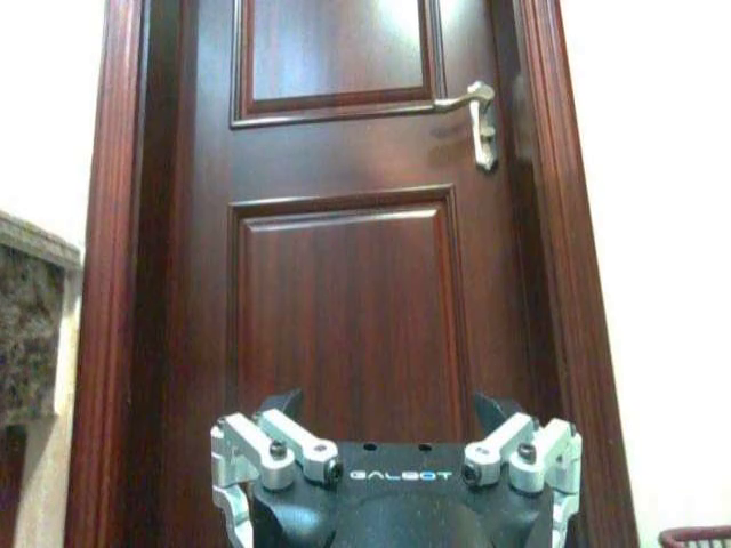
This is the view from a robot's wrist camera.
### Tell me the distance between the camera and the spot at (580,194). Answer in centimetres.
Approximately 59.5 centimeters.

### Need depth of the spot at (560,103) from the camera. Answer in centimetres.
Approximately 62.7 centimeters.

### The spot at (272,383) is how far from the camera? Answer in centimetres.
Approximately 66.7 centimeters.

